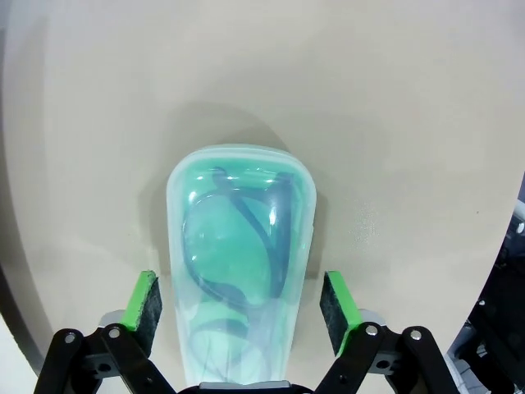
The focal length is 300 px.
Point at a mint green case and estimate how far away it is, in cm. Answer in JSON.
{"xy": [241, 200], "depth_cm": 12.5}
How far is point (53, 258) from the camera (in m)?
0.156
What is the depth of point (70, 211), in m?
0.144
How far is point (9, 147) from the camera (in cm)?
12.8
